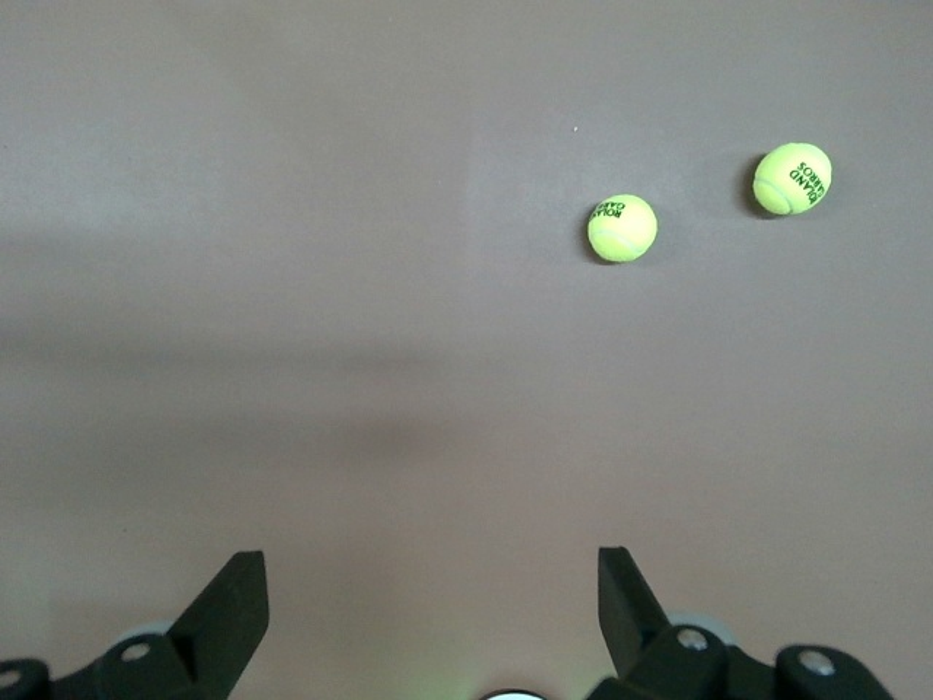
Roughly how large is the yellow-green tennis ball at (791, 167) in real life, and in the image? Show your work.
Physical size ≈ 6.6 cm
Edges: (791, 143), (791, 213)
Apparent size = 213 − 143 = 70 px
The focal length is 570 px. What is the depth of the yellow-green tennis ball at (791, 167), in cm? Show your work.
Distance from the camera = focal length × physical size / apparent size = 570 × 6.6 / 70 = 53.7 cm
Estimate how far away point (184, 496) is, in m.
0.684
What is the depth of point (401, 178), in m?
0.615
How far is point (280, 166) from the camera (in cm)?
62.0
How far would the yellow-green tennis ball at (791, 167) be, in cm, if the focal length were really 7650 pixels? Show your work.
Distance from the camera = focal length × physical size / apparent size = 7650 × 6.6 / 70 = 721.3 cm
